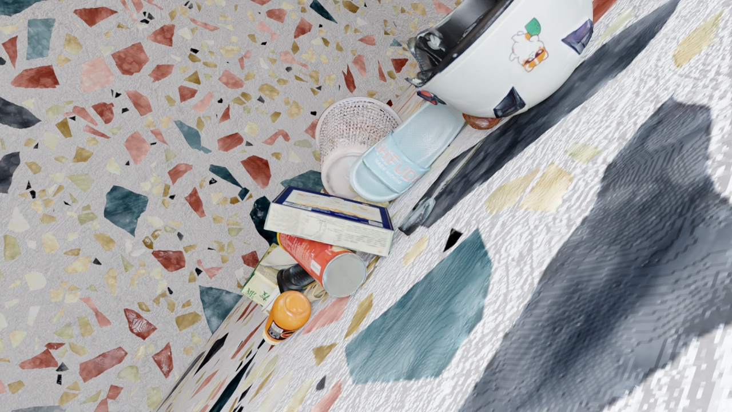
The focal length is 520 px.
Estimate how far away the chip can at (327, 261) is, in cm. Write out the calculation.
Edges: (279, 232), (346, 296)
Real size parallel to the image plane ≈ 14.6 cm
Apparent size = sqrt((346 - 279)^2 + (296 - 232)^2) = 93 px
Depth = focal length * real size / apparent size = 520 * 14.6 / 93 = 81.6 cm
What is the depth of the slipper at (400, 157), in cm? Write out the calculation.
Edges: (357, 193), (458, 112)
Real size parallel to the image plane ≈ 22.7 cm
Apparent size = sqrt((458 - 357)^2 + (193 - 112)^2) = 129 px
Depth = focal length * real size / apparent size = 520 * 22.7 / 129 = 91.5 cm
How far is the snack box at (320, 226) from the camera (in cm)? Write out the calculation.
Edges: (269, 207), (393, 235)
Real size parallel to the image plane ≈ 20.0 cm
Apparent size = sqrt((393 - 269)^2 + (235 - 207)^2) = 127 px
Depth = focal length * real size / apparent size = 520 * 20.0 / 127 = 81.9 cm
